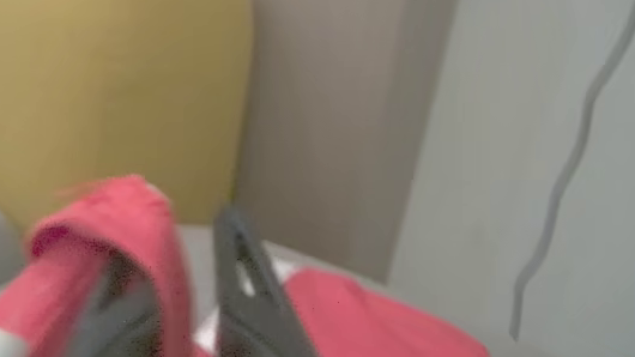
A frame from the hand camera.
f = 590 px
Q1. Which is closer to the camera if you compare pixel (348, 84) and pixel (30, 20)?
A1. pixel (30, 20)

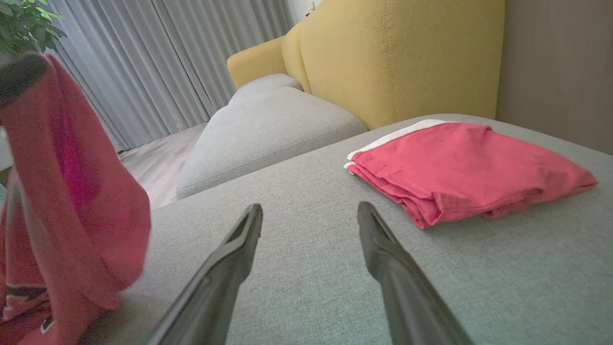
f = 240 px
Q2. Which is closer to the camera if you compare pixel (463, 57) and the folded red garment at (459, 162)?
A2. the folded red garment at (459, 162)

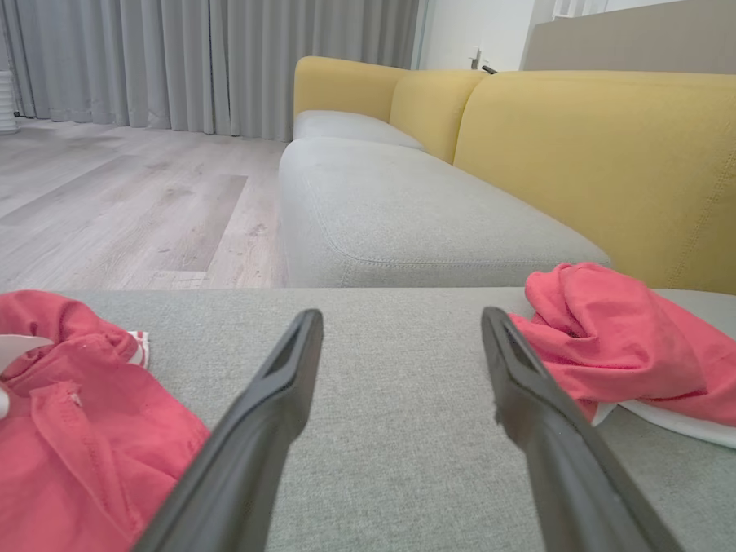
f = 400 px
Q3. Which is closer to the camera if you compare the yellow backrest at (644, 157) and pixel (224, 174)?
A3. the yellow backrest at (644, 157)

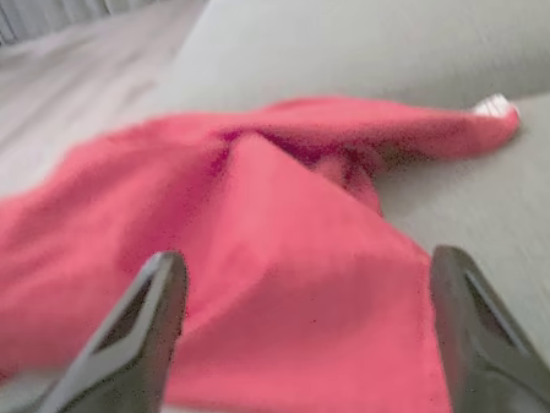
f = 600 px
Q4. Which is closer to the camera if you compare pixel (227, 369) and pixel (491, 396)?
A4. pixel (491, 396)

